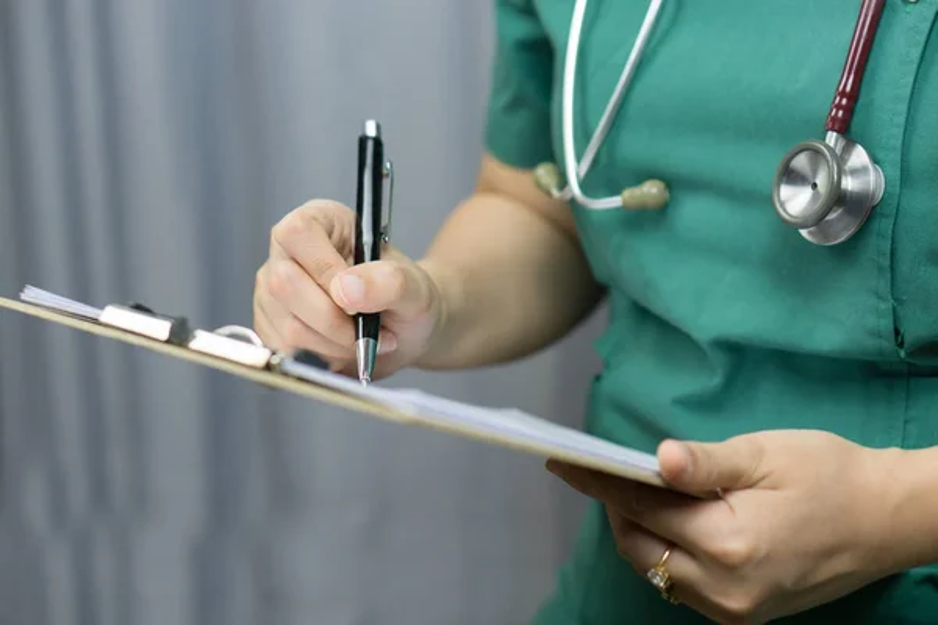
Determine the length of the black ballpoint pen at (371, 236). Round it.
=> ~13 centimetres
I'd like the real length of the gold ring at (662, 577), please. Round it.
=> ~2 centimetres
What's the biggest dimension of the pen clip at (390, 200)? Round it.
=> ~4 centimetres
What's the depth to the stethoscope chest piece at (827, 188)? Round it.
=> ~68 centimetres
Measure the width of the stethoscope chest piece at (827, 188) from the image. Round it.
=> ~5 centimetres
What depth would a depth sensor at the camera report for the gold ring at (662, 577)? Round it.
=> ~67 centimetres
